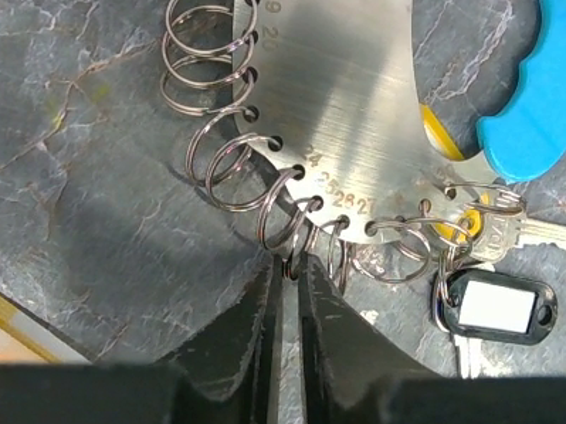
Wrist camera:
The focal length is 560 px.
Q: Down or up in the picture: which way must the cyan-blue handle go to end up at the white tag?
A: down
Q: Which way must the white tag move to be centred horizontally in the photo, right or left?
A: left
